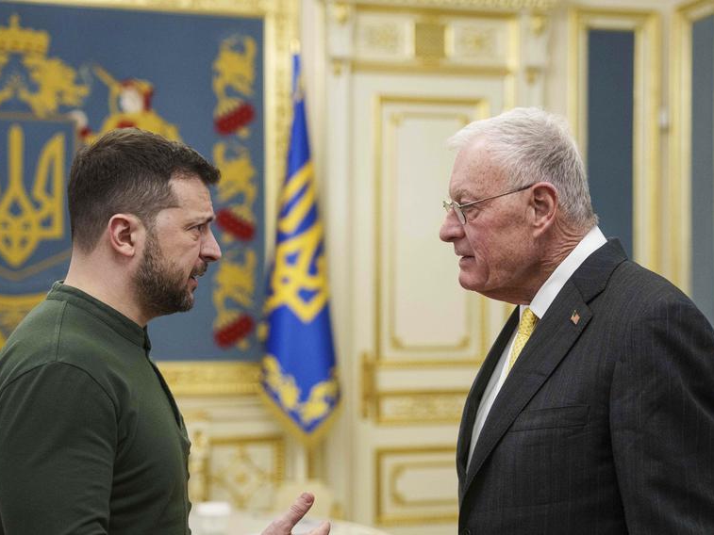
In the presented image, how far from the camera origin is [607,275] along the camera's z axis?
5.42 ft

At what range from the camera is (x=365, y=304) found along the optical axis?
4.84m

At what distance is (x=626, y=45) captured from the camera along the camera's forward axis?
5.15 m

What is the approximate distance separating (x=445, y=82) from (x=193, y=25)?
1.38 m

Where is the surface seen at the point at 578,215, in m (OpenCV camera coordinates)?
(0.43, -0.10, 1.75)

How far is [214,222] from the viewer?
15.2ft

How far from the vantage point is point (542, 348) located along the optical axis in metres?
1.64

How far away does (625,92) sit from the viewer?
5.13 meters

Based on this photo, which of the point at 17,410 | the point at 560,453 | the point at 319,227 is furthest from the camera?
the point at 319,227

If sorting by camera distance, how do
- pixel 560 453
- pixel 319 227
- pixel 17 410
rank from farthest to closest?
pixel 319 227 > pixel 560 453 > pixel 17 410

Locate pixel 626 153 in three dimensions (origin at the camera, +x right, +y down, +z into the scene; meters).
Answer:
(1.54, -0.65, 5.12)

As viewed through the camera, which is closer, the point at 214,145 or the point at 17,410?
the point at 17,410

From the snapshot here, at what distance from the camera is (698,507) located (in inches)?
55.6

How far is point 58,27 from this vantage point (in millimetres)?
4523

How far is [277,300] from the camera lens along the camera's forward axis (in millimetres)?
4510

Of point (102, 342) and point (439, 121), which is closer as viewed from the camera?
point (102, 342)

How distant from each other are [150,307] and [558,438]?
731mm

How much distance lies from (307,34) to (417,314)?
161 centimetres

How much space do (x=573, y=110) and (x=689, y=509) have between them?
3.87m

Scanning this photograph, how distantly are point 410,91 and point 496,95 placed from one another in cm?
49

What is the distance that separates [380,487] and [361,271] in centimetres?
117

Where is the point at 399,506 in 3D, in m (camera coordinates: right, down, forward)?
(0.23, 1.29, 4.87)

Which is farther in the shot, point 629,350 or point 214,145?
point 214,145
